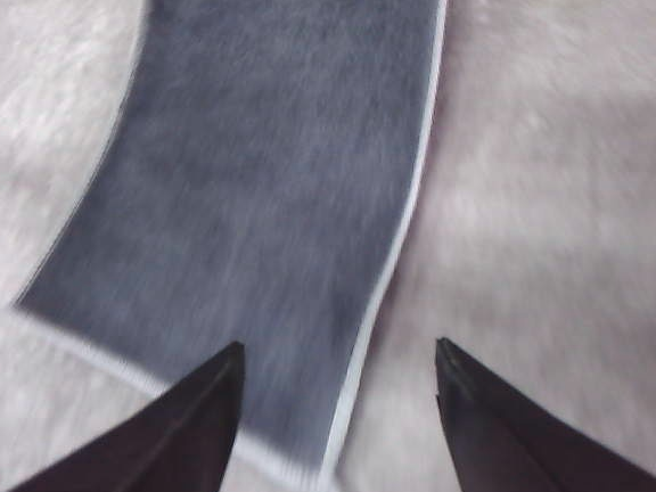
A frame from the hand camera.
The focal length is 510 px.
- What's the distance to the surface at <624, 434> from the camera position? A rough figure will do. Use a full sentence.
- The camera is separated from the surface at <624, 434> by 17cm.
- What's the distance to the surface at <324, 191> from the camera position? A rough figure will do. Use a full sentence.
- The camera is separated from the surface at <324, 191> by 25cm.
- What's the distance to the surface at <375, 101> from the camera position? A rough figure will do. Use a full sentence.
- The camera is separated from the surface at <375, 101> by 25cm.
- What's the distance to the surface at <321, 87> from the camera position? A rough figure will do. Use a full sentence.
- The camera is separated from the surface at <321, 87> by 27cm.
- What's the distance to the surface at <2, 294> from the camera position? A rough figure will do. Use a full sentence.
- The camera is separated from the surface at <2, 294> by 35cm.
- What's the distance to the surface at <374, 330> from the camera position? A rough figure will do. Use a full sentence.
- The camera is separated from the surface at <374, 330> by 22cm.
